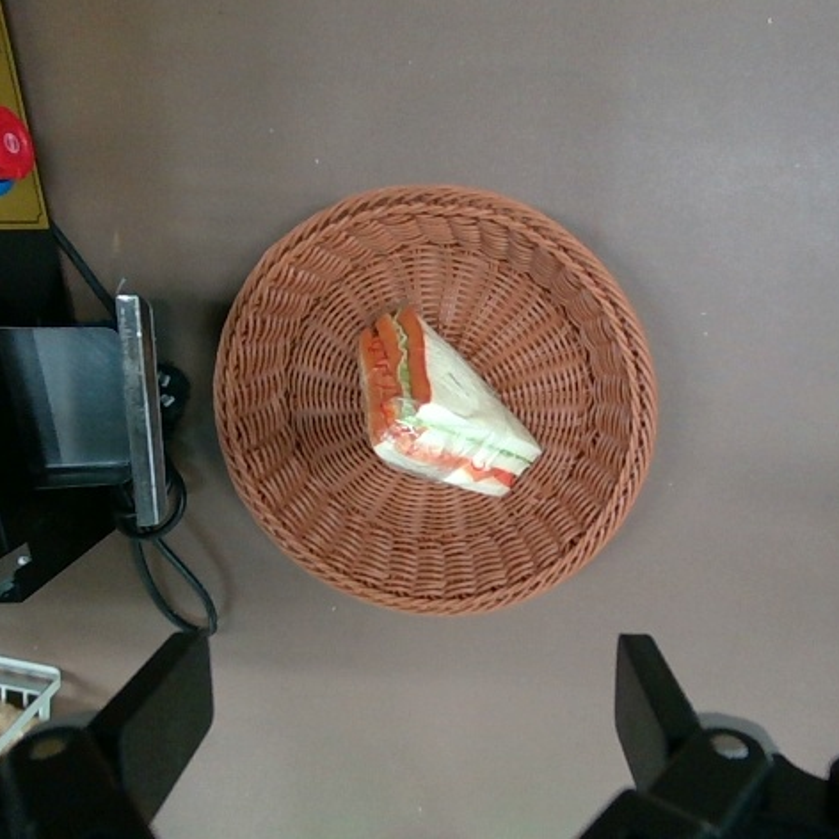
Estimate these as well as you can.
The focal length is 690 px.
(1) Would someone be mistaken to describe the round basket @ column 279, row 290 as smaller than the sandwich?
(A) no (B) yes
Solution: B
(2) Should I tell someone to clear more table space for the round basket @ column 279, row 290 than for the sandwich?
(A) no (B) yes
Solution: B
